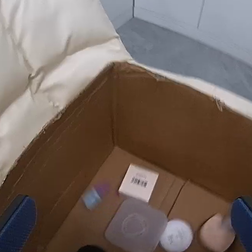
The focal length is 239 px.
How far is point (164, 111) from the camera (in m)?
0.311
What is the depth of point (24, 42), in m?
0.326
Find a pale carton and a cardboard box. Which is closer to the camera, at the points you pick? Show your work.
Pale carton: pixel (138, 182), depth ~ 37.3 cm
Cardboard box: pixel (211, 115), depth ~ 27.3 cm
Compare the depths: 27.3 < 37.3
Answer: cardboard box
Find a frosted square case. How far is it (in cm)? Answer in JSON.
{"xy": [136, 226], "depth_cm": 34.6}
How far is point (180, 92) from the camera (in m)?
0.271
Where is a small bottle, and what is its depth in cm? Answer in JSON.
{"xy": [95, 195], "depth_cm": 40.7}
